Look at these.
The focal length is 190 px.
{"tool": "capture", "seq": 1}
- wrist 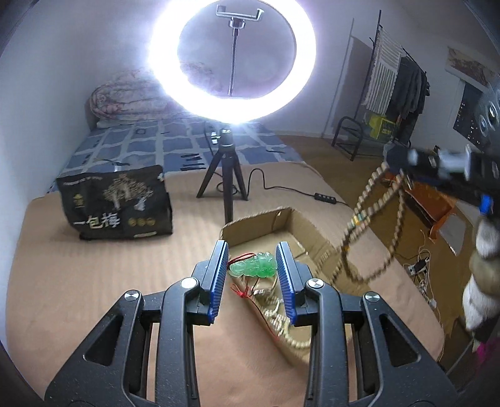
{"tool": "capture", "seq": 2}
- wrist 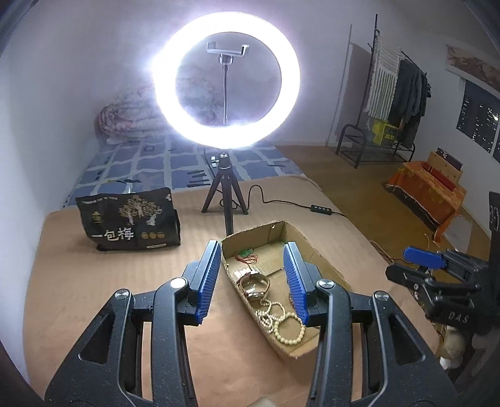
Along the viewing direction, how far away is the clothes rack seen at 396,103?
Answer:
Roughly 60.6 inches.
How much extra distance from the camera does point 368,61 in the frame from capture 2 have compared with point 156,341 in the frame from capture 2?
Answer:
Roughly 60.3 inches.
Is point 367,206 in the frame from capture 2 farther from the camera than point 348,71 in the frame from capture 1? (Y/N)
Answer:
N.
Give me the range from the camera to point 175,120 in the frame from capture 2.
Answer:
Roughly 11.7 inches.
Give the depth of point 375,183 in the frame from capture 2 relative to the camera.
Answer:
Roughly 59.8 inches.
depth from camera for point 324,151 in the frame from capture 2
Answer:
Roughly 77.3 inches.
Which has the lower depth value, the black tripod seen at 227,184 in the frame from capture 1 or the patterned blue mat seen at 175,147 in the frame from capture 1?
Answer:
The black tripod.
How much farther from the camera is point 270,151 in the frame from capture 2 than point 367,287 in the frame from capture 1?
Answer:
27.6 inches.
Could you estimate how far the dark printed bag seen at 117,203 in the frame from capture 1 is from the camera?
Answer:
Roughly 11.4 inches.
